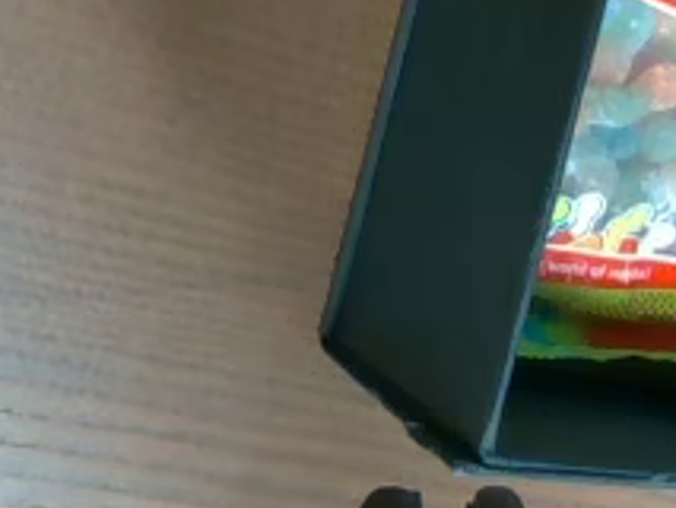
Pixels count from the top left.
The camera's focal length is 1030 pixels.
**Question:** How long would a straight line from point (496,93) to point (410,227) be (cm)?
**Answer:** 3.9 centimetres.

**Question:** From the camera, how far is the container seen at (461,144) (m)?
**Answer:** 0.222 metres.

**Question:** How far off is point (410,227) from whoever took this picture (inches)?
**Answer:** 9.2 inches.

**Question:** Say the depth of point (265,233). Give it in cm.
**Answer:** 25.4 centimetres.

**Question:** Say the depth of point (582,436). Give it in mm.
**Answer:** 218 millimetres.

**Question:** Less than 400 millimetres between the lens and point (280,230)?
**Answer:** Yes.

